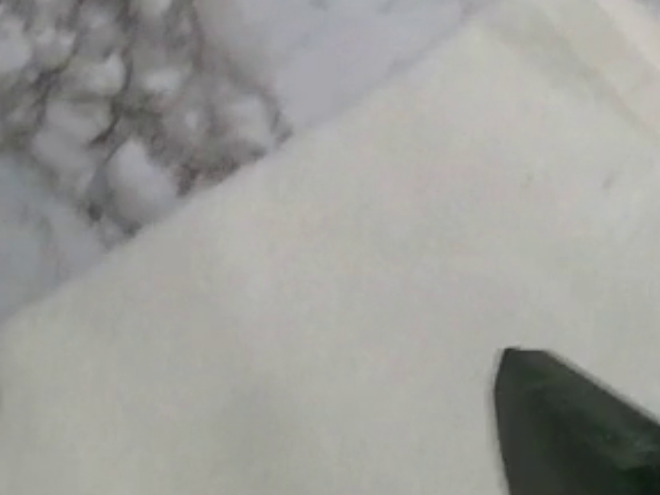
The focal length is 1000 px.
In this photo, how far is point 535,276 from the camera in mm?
337

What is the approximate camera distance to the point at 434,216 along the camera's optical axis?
0.350 meters

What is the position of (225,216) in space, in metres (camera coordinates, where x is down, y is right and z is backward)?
(-0.011, -0.037, -0.351)

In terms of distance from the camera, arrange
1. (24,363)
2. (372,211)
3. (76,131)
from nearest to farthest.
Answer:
(24,363) < (372,211) < (76,131)

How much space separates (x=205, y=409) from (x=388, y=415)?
2.30 inches

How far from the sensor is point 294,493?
30.2cm

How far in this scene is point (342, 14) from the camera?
0.399 meters

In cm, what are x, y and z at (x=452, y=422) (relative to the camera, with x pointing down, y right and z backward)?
(5.5, 3.8, -31.1)

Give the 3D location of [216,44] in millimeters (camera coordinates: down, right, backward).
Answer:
(-81, -45, -394)

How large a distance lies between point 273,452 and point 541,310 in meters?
0.099

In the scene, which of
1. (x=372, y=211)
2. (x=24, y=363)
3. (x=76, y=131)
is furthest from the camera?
(x=76, y=131)

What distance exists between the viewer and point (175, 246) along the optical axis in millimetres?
346

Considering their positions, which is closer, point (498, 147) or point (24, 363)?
point (24, 363)

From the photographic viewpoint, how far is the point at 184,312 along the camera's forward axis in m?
0.333

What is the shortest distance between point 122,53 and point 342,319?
14.8cm

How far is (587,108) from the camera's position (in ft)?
1.212

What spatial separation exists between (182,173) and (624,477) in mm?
286

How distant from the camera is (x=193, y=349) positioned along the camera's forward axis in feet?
1.074

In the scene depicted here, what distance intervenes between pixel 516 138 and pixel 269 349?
4.74 inches

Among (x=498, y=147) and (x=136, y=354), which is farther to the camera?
(x=498, y=147)

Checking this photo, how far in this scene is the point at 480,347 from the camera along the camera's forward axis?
325mm

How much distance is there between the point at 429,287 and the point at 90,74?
0.161m

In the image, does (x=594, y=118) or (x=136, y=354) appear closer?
(x=136, y=354)
